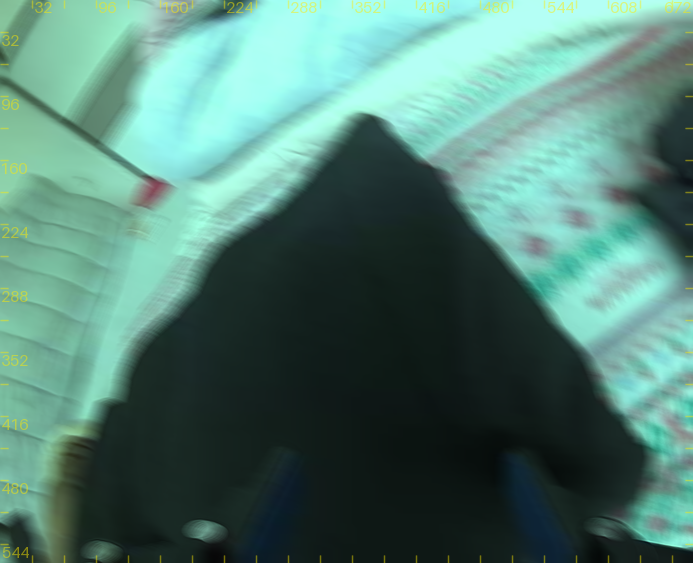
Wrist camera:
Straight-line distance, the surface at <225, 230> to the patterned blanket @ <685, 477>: 61.5 cm.
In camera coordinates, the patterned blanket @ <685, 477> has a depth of 9.1 cm.
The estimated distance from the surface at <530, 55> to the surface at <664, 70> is 13.8 cm.
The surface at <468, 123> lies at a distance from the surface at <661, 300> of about 24.4 cm.
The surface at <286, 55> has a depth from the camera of 39.7 cm.
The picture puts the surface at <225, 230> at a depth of 58.6 cm.
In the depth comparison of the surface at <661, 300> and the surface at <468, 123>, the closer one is the surface at <661, 300>.
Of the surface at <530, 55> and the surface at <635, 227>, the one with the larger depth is the surface at <530, 55>.
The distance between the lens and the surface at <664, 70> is 20.3 cm.
